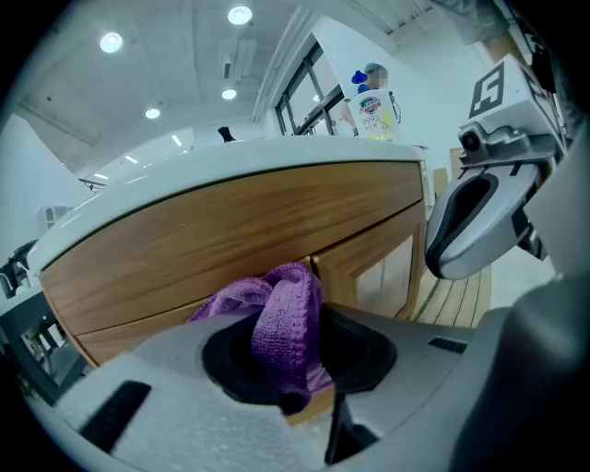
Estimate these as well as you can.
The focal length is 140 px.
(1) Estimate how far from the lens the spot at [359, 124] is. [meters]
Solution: About 0.233 meters
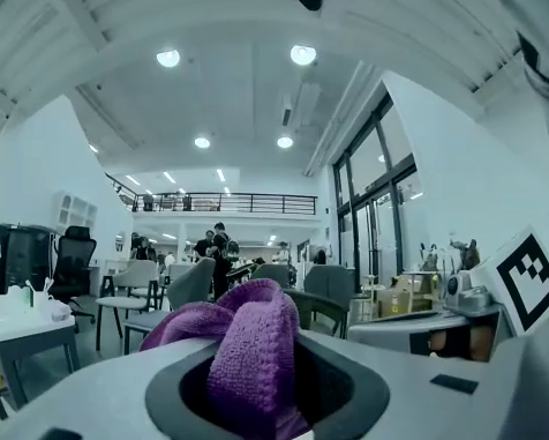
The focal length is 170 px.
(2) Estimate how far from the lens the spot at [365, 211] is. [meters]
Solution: About 4.340 meters
